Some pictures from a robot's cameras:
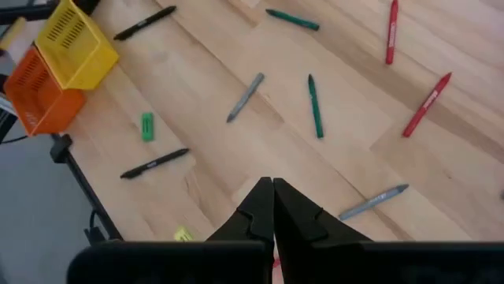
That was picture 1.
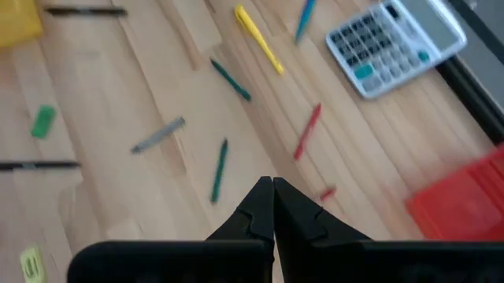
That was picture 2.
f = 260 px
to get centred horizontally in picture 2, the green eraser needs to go right.
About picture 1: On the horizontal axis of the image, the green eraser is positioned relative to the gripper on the left.
